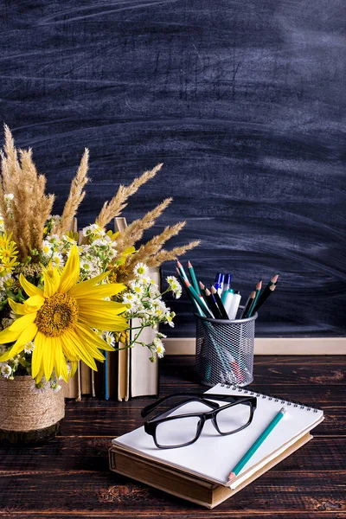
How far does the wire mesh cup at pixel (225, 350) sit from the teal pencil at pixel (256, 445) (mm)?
276

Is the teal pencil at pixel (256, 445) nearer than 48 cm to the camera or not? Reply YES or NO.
NO

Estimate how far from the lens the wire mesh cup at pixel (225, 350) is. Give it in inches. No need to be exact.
56

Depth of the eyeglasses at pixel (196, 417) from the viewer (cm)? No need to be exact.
123

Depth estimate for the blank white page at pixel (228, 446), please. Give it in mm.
1159

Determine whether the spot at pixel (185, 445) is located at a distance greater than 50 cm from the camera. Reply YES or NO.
YES

